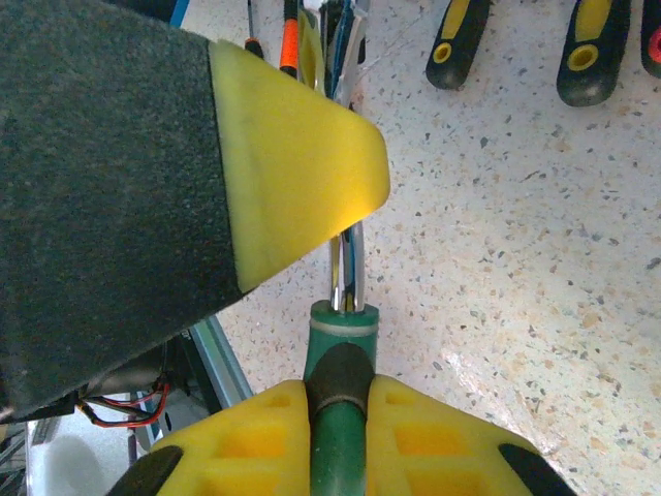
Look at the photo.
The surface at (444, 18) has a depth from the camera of 17 centimetres.
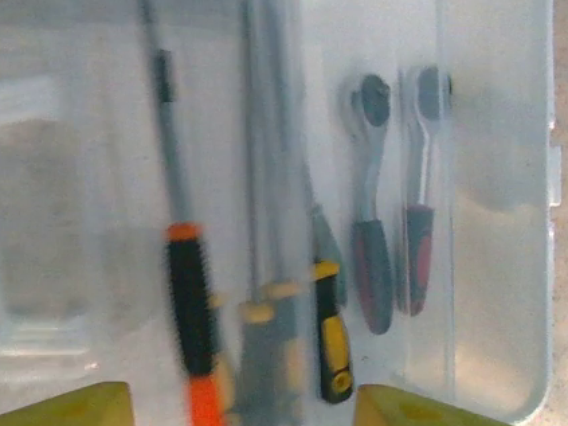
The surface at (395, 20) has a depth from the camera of 32 centimetres.
